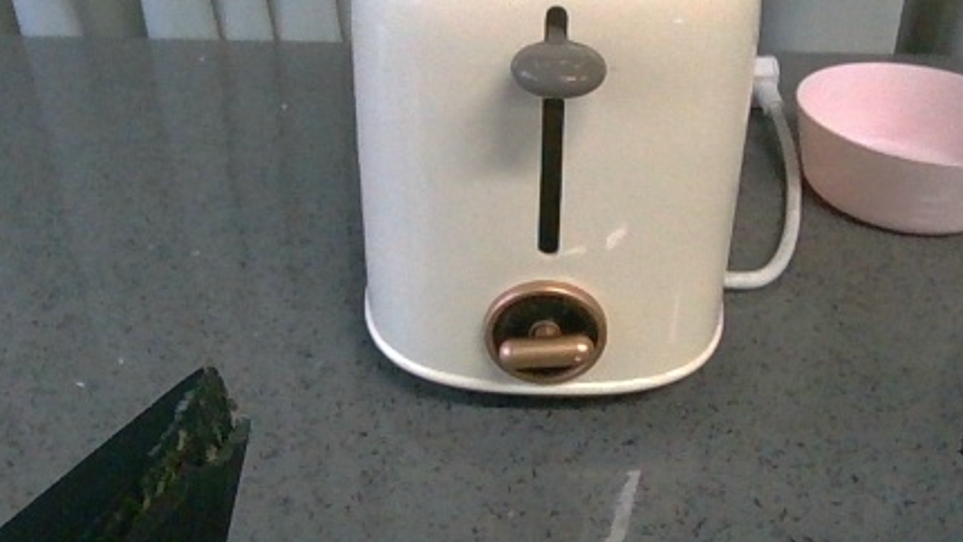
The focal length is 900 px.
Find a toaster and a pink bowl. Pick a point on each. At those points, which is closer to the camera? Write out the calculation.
Toaster: pixel (556, 57), depth ≈ 22.5 cm
Pink bowl: pixel (890, 155), depth ≈ 39.4 cm
Depths: 22.5 < 39.4
Closer to the camera: toaster
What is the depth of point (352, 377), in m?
0.330
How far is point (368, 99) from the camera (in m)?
0.268
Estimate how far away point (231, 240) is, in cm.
41.1
